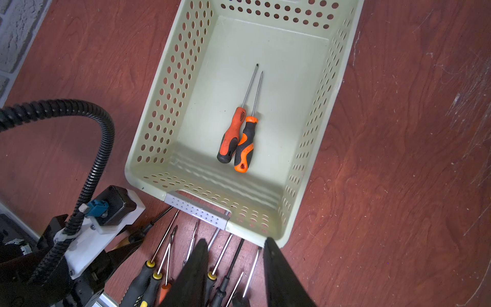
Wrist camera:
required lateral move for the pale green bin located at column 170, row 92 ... left
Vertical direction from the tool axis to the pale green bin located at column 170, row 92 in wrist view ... up
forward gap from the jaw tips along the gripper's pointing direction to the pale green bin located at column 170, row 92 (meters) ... 0.20
